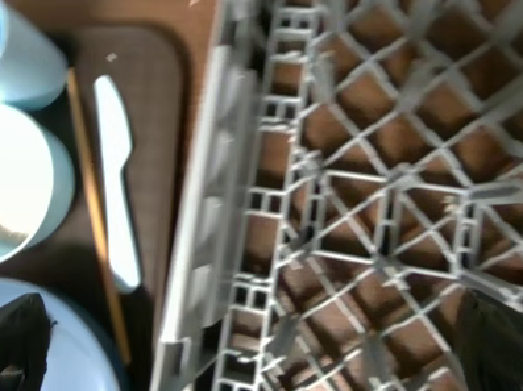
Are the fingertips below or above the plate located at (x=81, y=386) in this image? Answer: Above
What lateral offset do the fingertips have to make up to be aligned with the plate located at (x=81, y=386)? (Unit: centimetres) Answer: Left by 13.5 cm
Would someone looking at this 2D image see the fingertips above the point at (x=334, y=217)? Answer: No
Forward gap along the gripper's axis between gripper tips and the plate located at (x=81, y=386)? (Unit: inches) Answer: 6.2 in
